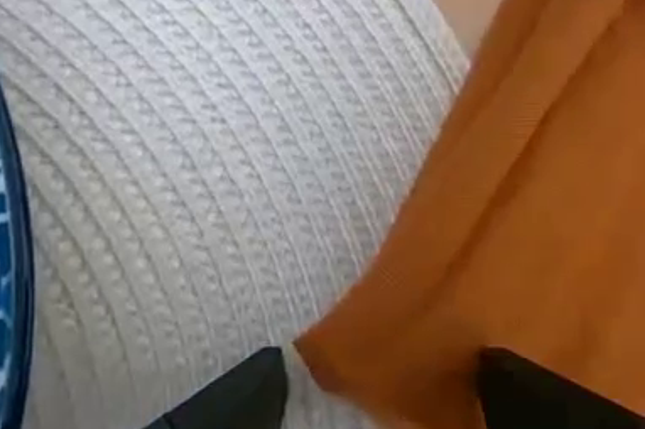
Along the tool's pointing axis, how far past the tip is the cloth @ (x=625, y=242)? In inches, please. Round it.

1 inch.

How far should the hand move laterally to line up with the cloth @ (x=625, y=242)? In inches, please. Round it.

Right: 2 inches.

